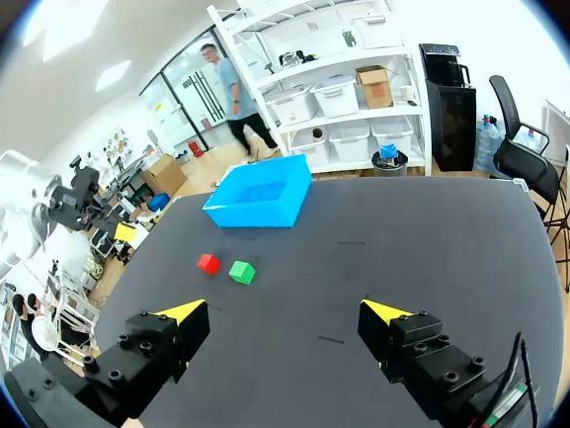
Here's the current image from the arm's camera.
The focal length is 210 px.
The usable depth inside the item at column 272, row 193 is 70 mm.
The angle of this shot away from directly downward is 53 deg.
